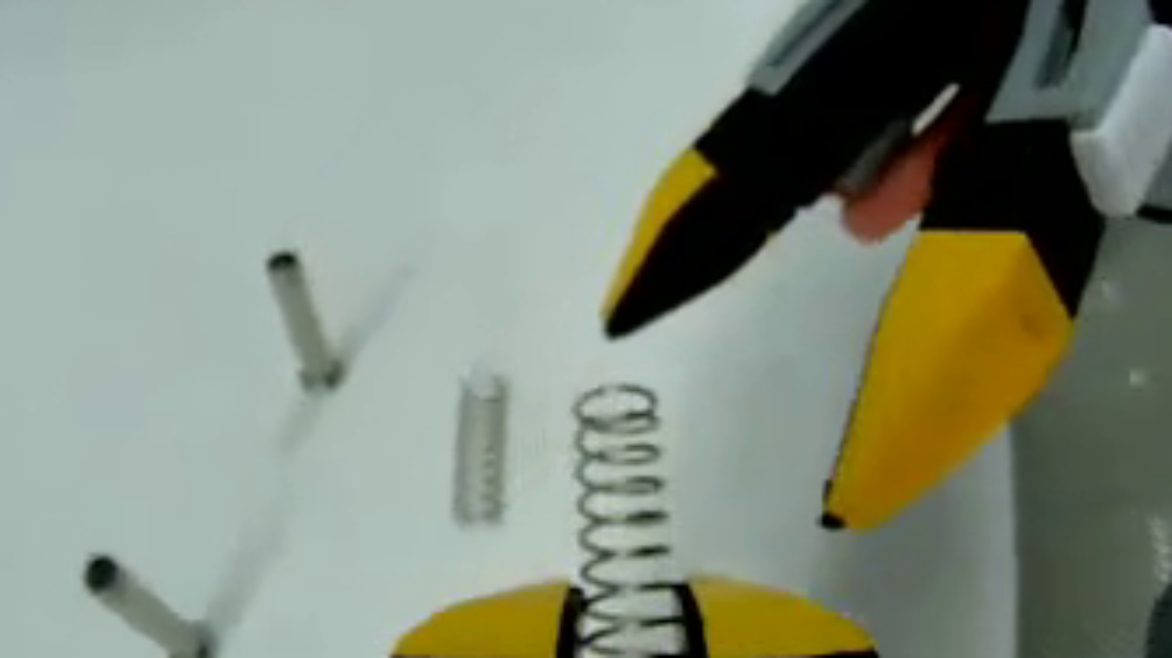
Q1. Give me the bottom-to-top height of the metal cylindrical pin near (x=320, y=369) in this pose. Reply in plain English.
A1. I'd say 58 millimeters.

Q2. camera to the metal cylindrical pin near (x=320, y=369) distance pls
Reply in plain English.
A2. I'd estimate 249 millimeters.

